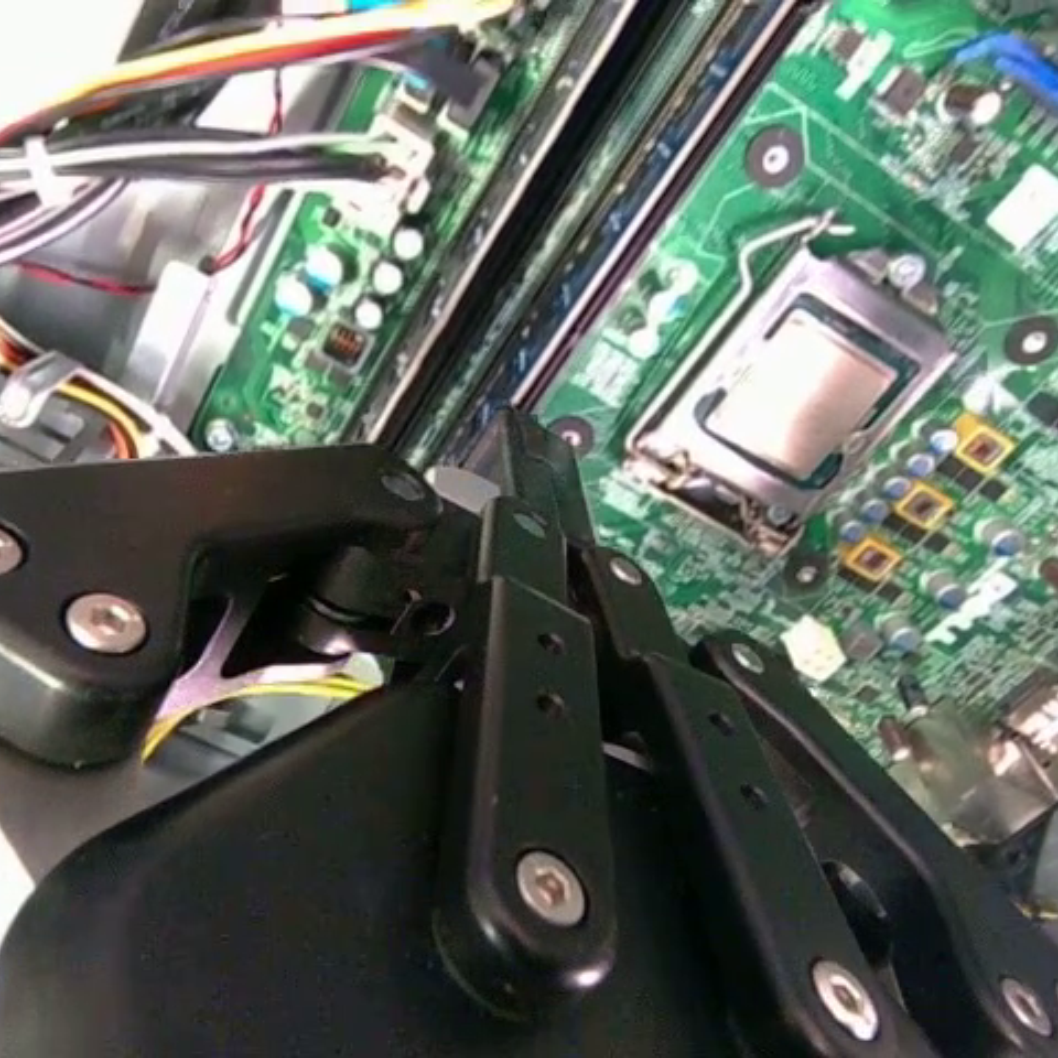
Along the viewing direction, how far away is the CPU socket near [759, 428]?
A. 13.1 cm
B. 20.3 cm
B
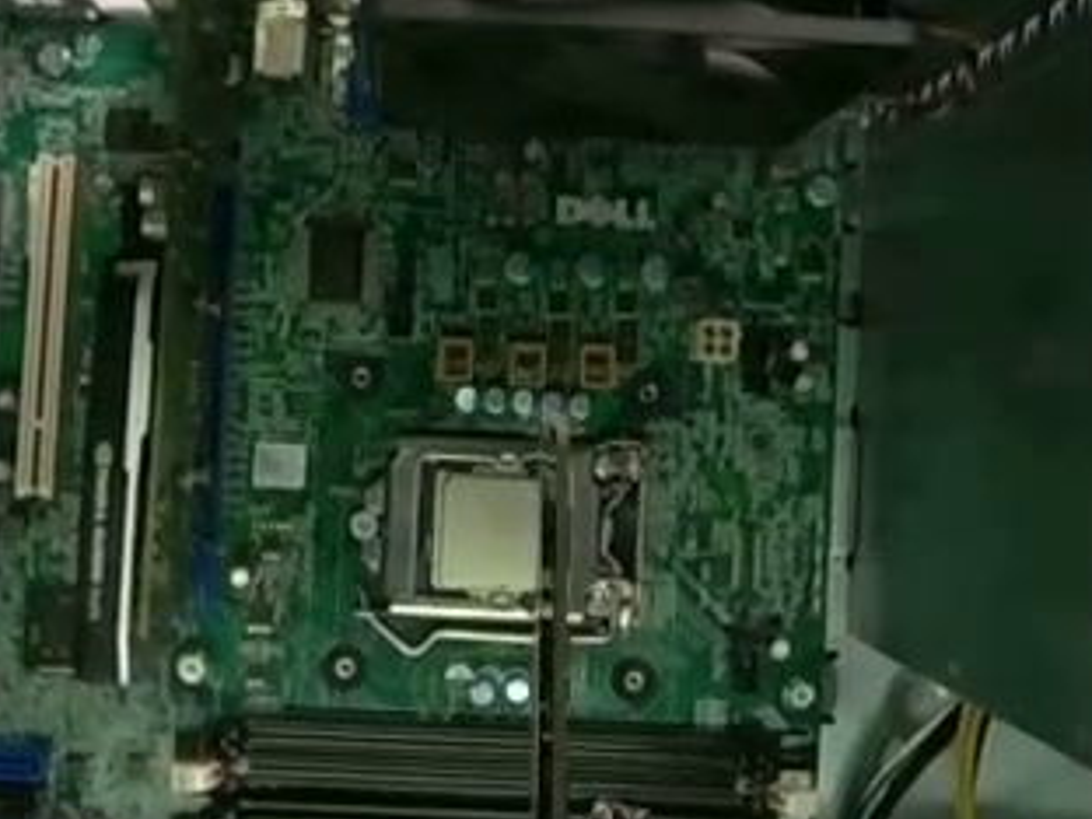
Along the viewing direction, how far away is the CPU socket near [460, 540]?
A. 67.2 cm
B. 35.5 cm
B
